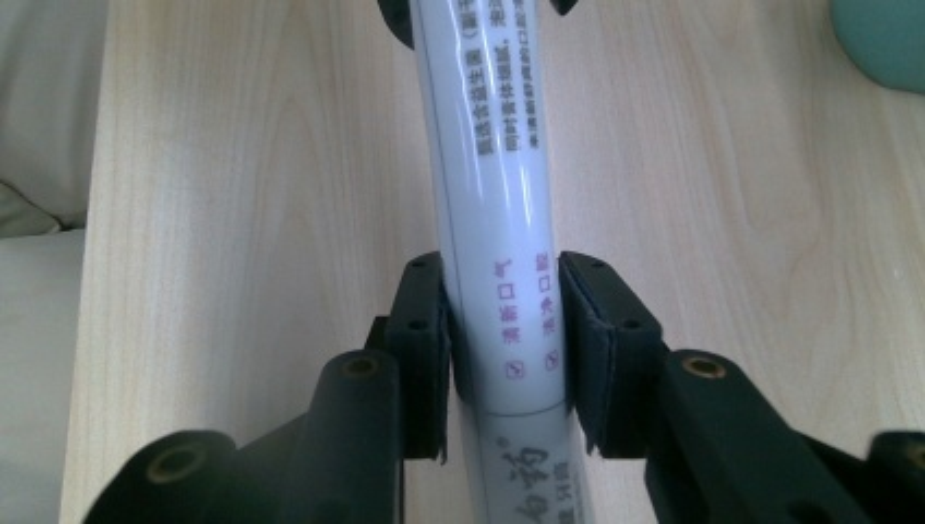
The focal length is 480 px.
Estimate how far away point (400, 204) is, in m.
0.166
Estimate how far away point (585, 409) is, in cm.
8.2
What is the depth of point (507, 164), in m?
0.073
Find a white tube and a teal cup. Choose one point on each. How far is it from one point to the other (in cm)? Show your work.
White tube: at (474, 33), depth: about 6.8 cm
Teal cup: at (878, 25), depth: about 16.9 cm
Gap across the image: about 15.5 cm
Depth gap = 16.9 - 6.8 = 10.1 cm
Straight-line distance = sqrt(gap across the image^2 + depth gap^2) = sqrt(15.5^2 + 10.1^2) = 18.5 cm
